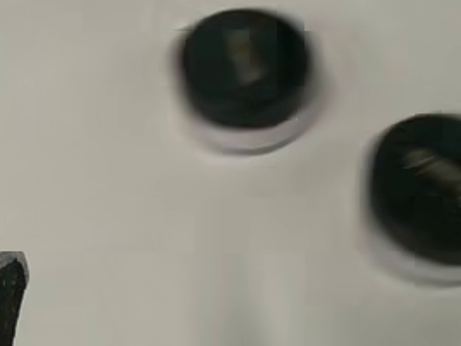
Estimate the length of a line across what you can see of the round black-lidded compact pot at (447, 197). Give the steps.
Actual size ~ 5.4 cm
Endpoints: (438, 283), (457, 115)
Apparent size = sqrt((457 - 438)**2 + (283 - 115)**2) = 169 px
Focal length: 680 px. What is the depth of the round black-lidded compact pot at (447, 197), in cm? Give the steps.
Depth = focal length * actual size / apparent size = 680 * 5.4 / 169 = 21.7 cm
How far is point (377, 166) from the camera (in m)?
0.213
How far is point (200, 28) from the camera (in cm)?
25.9
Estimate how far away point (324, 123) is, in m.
0.252
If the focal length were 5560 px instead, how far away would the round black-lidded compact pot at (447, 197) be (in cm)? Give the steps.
Depth = focal length * actual size / apparent size = 5560 * 5.4 / 169 = 177.7 cm
